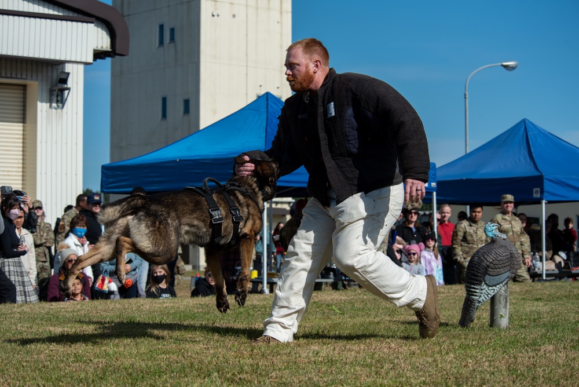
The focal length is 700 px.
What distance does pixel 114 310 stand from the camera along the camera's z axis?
7578 mm

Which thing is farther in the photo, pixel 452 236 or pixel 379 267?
pixel 452 236

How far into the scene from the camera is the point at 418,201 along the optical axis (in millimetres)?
4672

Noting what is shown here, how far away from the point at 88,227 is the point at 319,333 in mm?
6209

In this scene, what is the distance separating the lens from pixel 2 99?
14.2m

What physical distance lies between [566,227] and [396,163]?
15469 mm

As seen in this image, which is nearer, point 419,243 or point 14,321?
point 14,321

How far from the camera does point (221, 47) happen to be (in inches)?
1545

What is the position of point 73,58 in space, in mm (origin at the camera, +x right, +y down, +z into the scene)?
(-4345, -2704, 14039)

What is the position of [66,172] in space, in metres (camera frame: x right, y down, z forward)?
(-4.60, -0.44, 14.44)

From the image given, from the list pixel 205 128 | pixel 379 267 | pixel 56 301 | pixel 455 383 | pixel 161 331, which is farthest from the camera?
pixel 205 128

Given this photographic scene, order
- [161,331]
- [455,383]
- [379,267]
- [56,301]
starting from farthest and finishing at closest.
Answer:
[56,301]
[161,331]
[379,267]
[455,383]

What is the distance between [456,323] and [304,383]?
307cm

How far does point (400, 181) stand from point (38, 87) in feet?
36.6

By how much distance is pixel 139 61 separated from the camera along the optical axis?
1644 inches

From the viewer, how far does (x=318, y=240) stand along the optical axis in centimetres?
495

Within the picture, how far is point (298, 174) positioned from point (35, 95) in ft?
21.2

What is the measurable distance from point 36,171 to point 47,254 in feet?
10.7

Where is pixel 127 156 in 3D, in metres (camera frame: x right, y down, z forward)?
(-9.94, -2.28, 42.75)

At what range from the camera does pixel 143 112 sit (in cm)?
4178

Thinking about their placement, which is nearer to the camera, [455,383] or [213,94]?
[455,383]

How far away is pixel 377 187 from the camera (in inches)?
187

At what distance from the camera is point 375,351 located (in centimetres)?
458
